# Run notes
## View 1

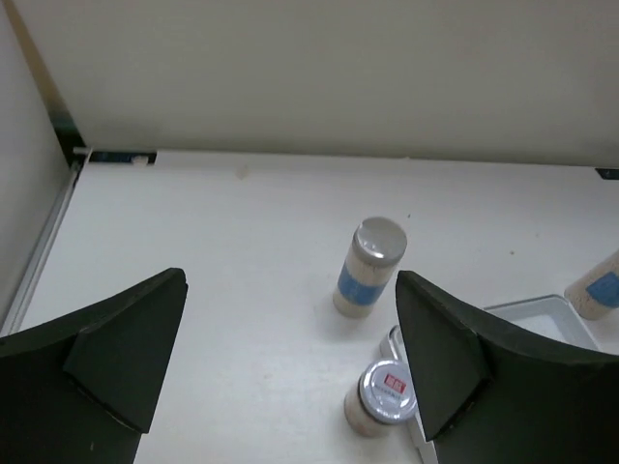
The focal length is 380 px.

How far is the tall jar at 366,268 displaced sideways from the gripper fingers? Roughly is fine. 8 centimeters to the right
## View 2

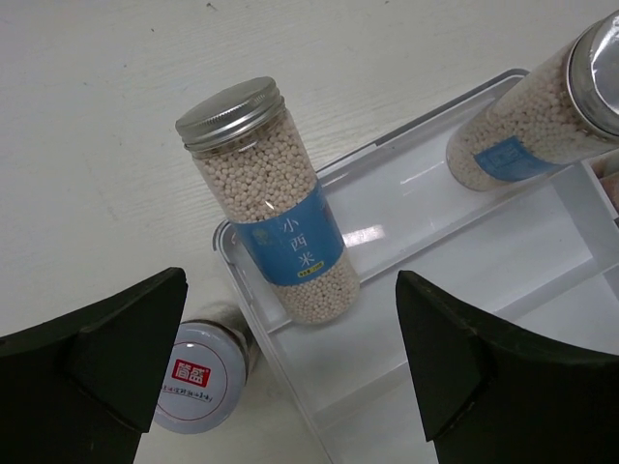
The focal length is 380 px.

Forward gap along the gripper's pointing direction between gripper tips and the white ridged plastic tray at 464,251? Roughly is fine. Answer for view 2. 10 centimeters
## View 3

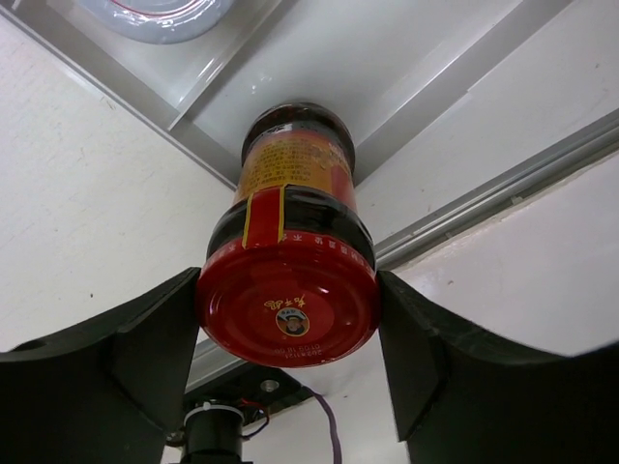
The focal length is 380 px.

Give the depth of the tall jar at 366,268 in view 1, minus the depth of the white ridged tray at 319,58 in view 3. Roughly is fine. 20 centimeters
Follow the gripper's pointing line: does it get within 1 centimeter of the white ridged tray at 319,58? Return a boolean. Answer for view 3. False
